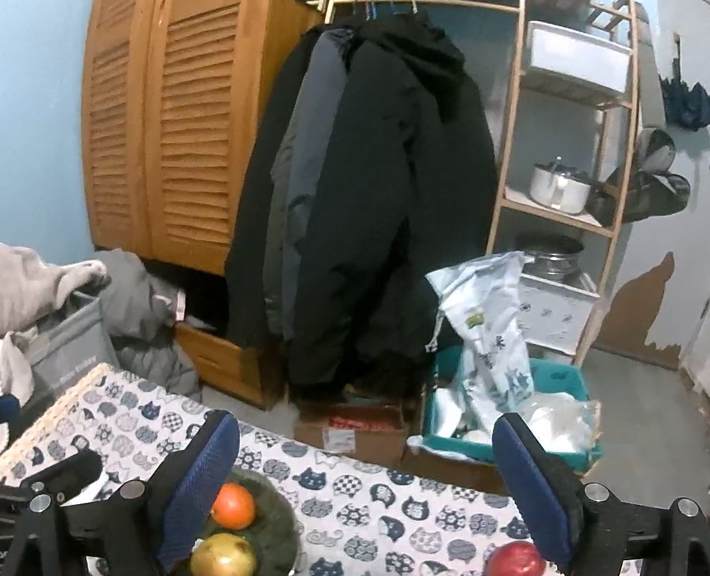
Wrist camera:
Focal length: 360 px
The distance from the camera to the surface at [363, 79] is 0.570m.
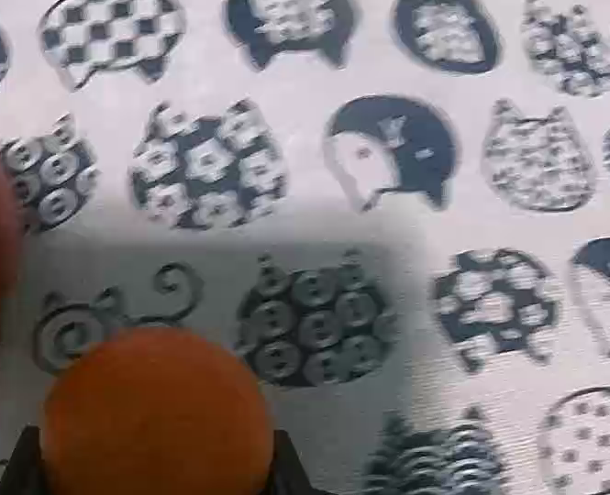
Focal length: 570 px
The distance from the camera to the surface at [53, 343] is 0.128m.
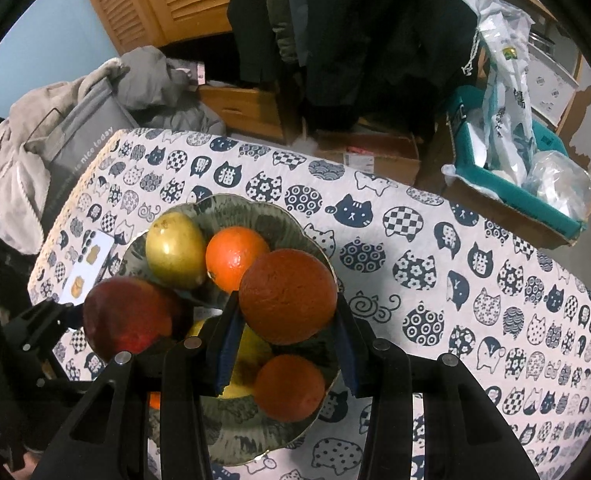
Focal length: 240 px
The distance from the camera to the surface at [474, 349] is 0.166m.
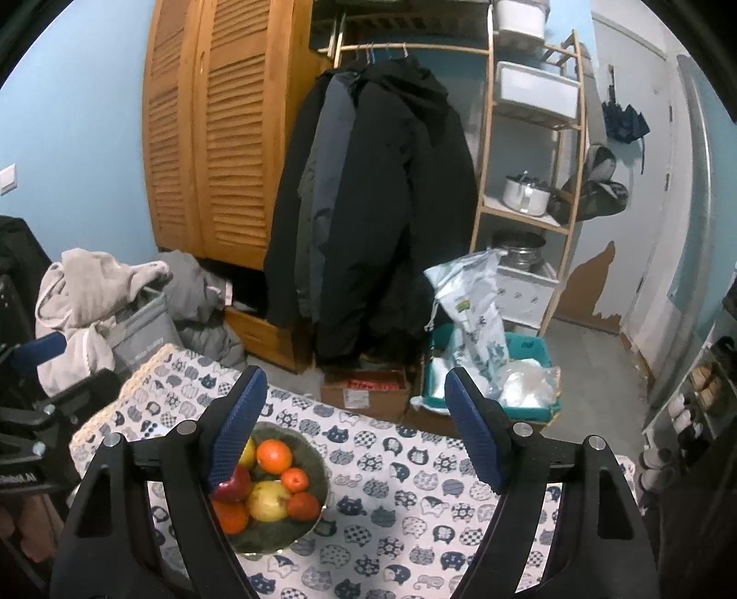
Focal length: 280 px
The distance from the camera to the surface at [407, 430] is 0.471m.
